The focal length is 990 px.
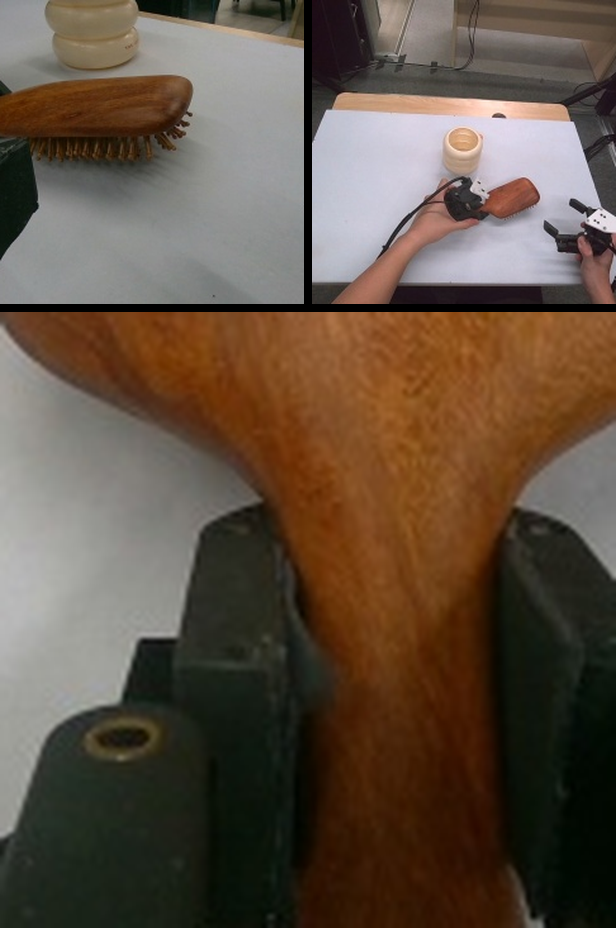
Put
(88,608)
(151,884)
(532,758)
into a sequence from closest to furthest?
(151,884) → (532,758) → (88,608)

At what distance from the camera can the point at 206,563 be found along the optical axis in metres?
0.090

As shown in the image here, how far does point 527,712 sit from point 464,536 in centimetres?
1.7

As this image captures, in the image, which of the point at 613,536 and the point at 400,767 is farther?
the point at 613,536

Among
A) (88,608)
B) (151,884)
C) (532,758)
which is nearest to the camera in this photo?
(151,884)

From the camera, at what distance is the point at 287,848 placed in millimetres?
81

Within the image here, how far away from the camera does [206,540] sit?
0.095 m

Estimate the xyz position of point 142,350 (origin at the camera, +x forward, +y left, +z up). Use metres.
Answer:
(0.089, 0.015, 0.025)

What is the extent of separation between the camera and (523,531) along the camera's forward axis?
0.307 feet

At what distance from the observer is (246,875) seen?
78 millimetres

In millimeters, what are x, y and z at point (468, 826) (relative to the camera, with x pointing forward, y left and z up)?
(87, -14, -18)

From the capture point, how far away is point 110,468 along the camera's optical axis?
4.68 inches

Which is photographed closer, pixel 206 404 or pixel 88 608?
pixel 206 404

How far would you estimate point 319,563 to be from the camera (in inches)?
3.52

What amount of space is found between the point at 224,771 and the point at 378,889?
0.019 meters

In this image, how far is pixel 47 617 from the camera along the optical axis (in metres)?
0.113

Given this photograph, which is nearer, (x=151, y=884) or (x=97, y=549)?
(x=151, y=884)

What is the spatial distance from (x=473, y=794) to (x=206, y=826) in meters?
0.031

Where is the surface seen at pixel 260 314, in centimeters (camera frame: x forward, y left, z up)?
(8.8, 0.4, 2.8)

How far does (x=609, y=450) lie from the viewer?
0.125 metres
